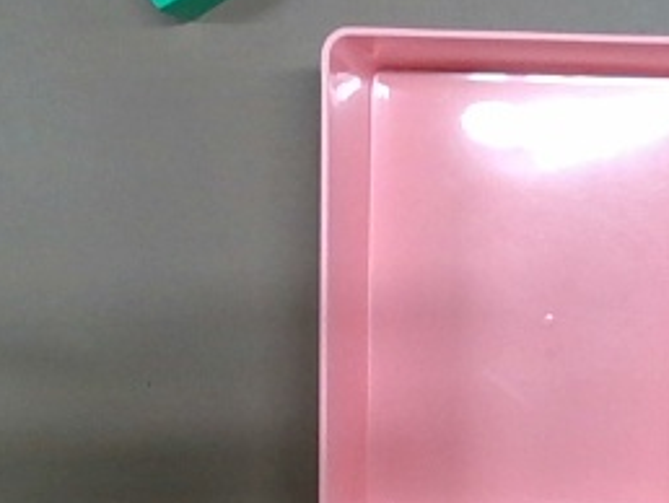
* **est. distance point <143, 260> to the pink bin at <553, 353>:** 26.0 cm
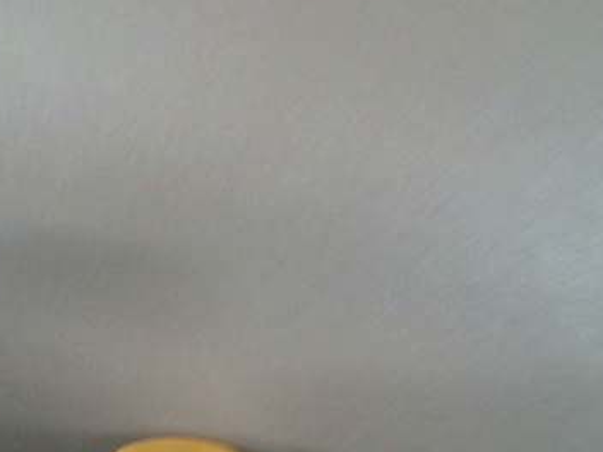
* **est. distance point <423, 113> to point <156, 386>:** 10.8 cm
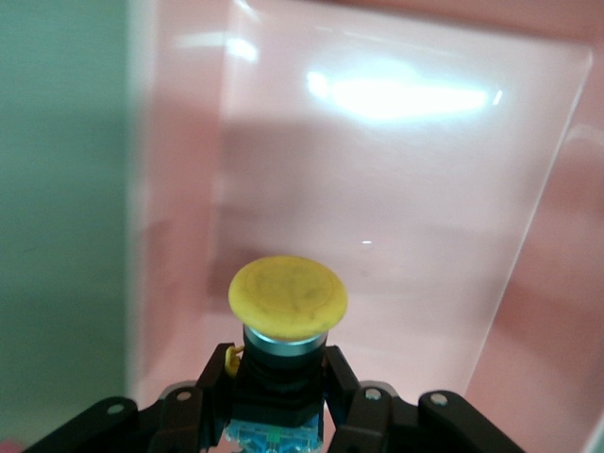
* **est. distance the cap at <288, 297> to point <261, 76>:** 16.2 cm
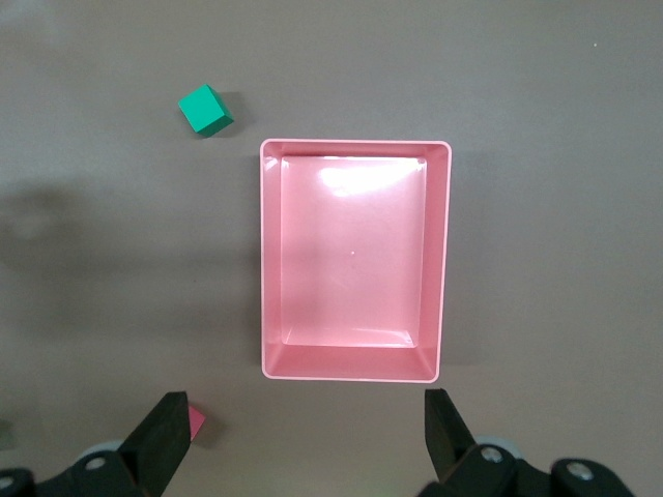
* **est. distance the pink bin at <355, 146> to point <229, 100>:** 21.3 cm
